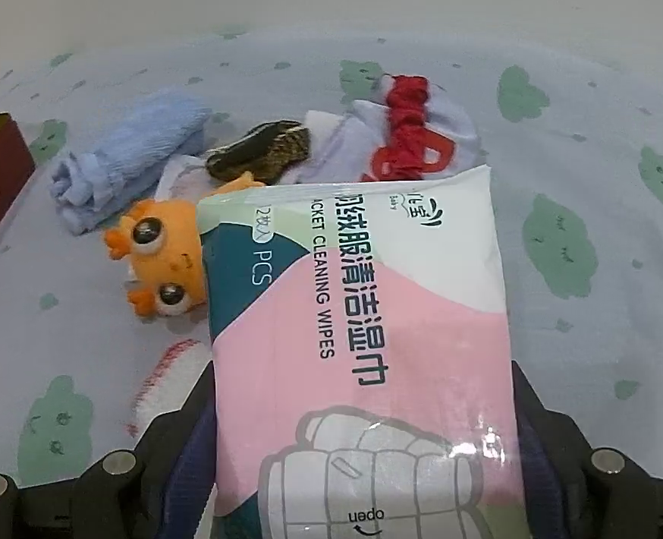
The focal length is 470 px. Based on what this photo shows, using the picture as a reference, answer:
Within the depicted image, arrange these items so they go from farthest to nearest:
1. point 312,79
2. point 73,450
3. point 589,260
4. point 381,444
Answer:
point 312,79 > point 589,260 > point 73,450 > point 381,444

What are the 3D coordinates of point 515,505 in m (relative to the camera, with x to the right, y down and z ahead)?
(0.038, 0.050, 0.083)

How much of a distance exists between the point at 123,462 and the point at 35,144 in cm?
34.9

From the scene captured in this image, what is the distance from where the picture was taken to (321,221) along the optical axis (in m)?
0.108

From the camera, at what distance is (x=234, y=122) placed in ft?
1.017

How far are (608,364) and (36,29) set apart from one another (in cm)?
59.9

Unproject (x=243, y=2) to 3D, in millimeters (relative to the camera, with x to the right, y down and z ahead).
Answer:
(-82, -236, 363)

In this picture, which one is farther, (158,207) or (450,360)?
(158,207)

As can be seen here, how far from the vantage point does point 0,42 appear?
0.411m

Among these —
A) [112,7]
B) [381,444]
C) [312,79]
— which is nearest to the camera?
[381,444]

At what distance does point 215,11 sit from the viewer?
1.225ft

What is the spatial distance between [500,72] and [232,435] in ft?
1.148

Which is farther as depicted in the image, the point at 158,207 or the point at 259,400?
the point at 158,207

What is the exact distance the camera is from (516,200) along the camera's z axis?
0.845 feet

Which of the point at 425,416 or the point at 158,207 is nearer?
the point at 425,416

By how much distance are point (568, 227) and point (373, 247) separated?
0.622ft

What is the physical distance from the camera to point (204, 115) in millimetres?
282

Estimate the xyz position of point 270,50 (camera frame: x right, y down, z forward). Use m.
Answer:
(-0.055, -0.187, 0.367)

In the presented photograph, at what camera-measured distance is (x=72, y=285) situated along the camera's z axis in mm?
234

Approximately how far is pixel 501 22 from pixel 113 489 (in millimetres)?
411

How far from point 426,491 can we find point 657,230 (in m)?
0.249

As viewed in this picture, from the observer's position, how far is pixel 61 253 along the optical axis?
248 millimetres

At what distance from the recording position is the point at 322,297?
0.338ft
